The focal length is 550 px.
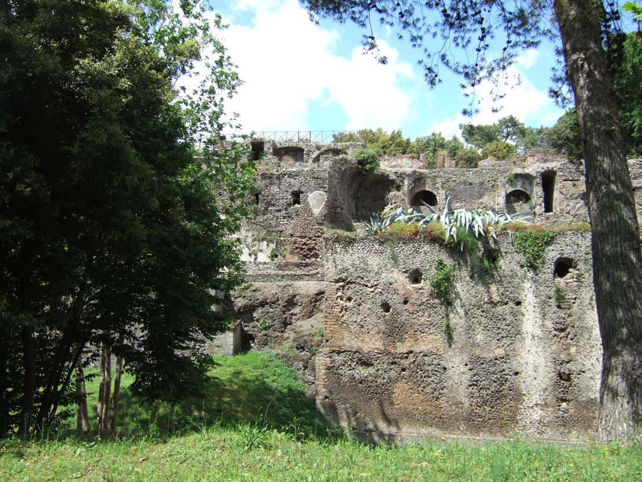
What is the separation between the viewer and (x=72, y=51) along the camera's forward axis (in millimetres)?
8352

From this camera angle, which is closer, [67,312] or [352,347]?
[67,312]

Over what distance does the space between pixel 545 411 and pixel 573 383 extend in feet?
2.81

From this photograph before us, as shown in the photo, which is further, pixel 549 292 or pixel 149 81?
pixel 549 292

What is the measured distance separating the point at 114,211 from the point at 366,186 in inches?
851

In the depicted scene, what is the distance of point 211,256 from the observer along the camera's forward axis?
1020cm

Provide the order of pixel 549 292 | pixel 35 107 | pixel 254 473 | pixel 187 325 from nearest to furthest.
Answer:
pixel 254 473 < pixel 35 107 < pixel 187 325 < pixel 549 292

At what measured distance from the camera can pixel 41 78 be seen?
287 inches

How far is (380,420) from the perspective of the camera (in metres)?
12.4

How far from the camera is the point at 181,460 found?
6.64 meters

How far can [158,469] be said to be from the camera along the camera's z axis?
248 inches

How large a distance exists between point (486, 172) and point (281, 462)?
2498 cm

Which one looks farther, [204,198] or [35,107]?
[204,198]

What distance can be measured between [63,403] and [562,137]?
138ft

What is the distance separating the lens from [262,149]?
33688mm

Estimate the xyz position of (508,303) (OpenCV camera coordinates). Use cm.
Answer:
(422, 140, 1233)

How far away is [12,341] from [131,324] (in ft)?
5.93

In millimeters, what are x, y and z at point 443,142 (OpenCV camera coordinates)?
(10990, -8798, 49156)

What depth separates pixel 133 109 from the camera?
8391 millimetres

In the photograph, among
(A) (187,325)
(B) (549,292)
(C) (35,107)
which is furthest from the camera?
(B) (549,292)

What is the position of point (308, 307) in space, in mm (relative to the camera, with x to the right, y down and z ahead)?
(-395, 2136, 17703)

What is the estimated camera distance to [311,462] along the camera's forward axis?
674cm

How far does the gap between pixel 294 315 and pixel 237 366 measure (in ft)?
9.49
